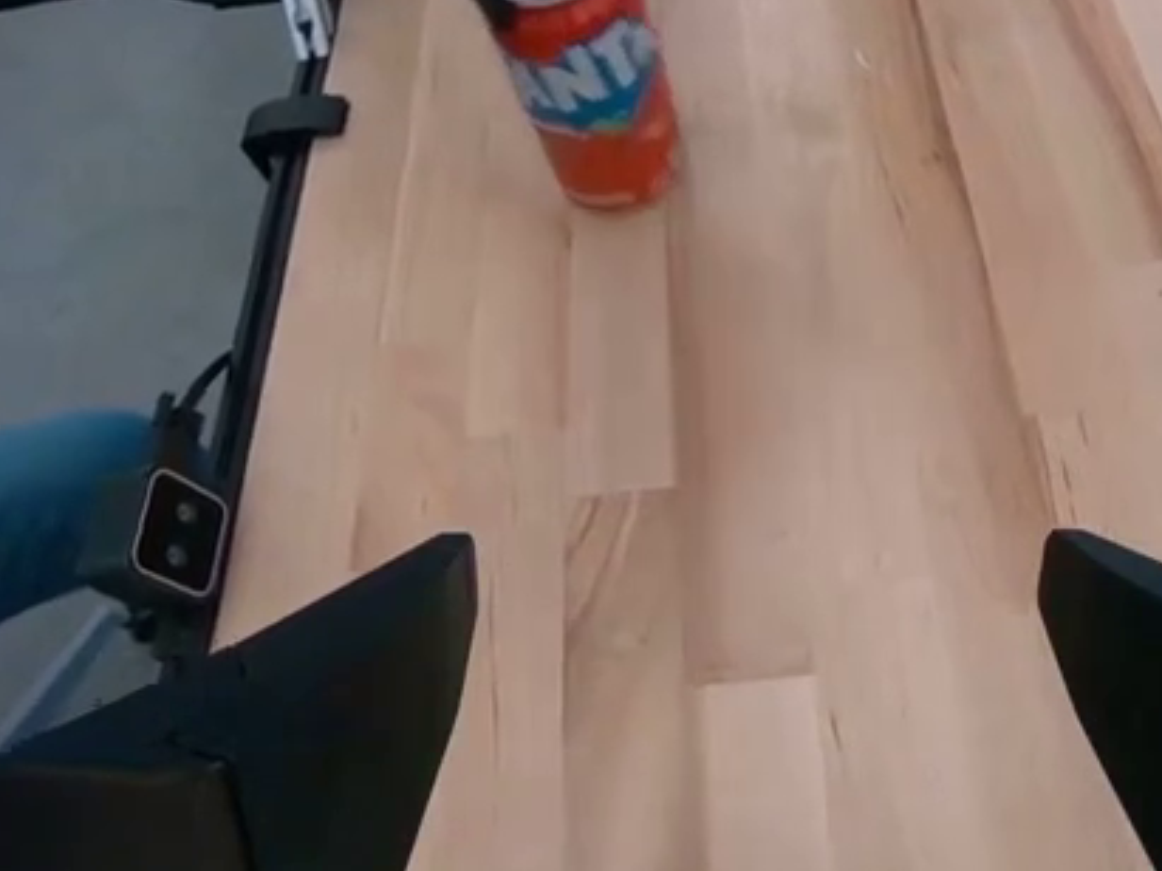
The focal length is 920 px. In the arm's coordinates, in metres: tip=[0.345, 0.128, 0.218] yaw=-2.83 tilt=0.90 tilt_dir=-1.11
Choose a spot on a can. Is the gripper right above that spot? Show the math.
Can: pixel (581, 38)
Where the gripper would land: (843, 806)
Gap right in the picture ≈ -0.073 m
Gap up in the picture ≈ 0.261 m
Picture right, in the arm's axes = (cos(yaw), sin(yaw)) = (cos(-2.83), sin(-2.83)) = (-0.952, -0.307)
Picture up, in the arm's axes = (-sin(yaw), cos(yaw)) = (0.307, -0.952)
Move = gap right * picture right + gap up * picture up = -0.073 * (-0.952, -0.307) + 0.261 * (0.307, -0.952) = (0.150, -0.226) m
New position = tip + move = (0.345, 0.128) + (0.150, -0.226) = (0.495, -0.098) m
Distance to move = sqrt(0.150^2 + (-0.226)^2) = 0.271 m
Lined up (within 0.02 m)? 0.271 >= 0.02, so no
